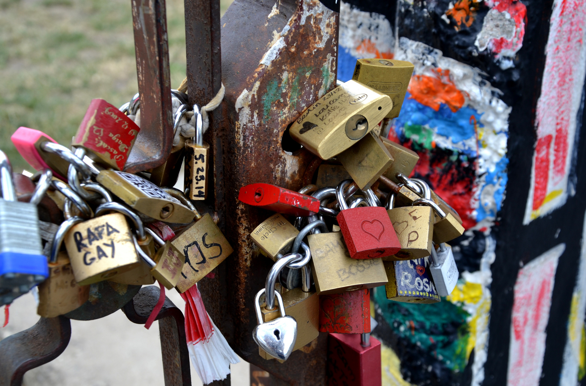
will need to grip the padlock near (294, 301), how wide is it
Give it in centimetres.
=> Something like 3.7 cm.
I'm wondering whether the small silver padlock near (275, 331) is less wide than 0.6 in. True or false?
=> false
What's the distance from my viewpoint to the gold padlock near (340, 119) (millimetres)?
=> About 441 mm from the camera.
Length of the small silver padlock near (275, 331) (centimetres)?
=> 4.4 cm end to end.
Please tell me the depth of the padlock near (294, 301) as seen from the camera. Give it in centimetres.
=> 45.5 cm, roughly.
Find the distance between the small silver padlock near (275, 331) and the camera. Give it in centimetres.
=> Close to 42.6 cm.
